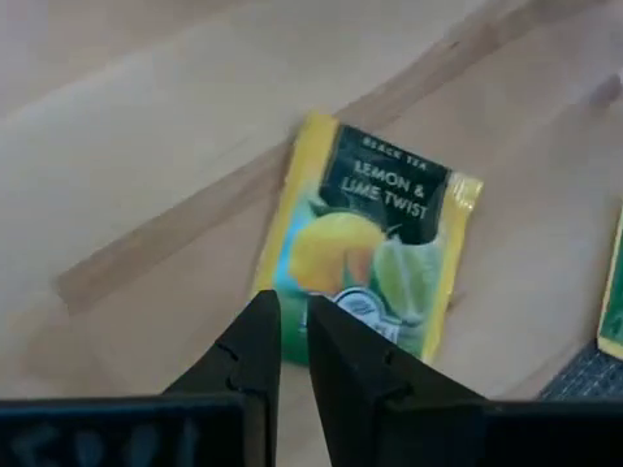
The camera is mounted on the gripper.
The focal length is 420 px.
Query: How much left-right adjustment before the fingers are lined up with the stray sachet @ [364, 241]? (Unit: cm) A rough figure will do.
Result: 2 cm right.
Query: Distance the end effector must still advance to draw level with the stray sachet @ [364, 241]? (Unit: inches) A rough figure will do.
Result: 1 in.
